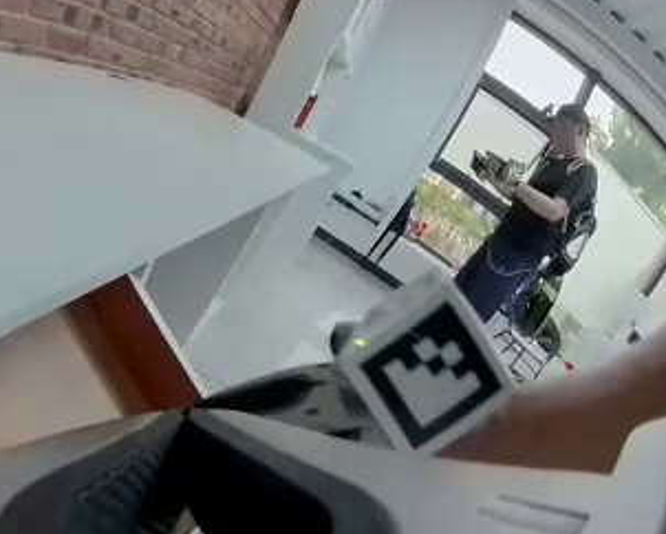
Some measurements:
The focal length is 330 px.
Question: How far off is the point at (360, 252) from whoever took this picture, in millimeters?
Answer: Roughly 3138 millimeters from the viewpoint.

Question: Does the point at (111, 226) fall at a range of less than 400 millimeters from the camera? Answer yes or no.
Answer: yes

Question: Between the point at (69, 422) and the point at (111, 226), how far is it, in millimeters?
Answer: About 270 millimeters apart.

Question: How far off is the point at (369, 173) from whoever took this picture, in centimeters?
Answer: I'd say 286.0 centimeters.

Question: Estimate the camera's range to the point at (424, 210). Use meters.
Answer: Approximately 3.300 meters.

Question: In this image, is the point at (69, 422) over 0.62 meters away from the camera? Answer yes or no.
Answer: no

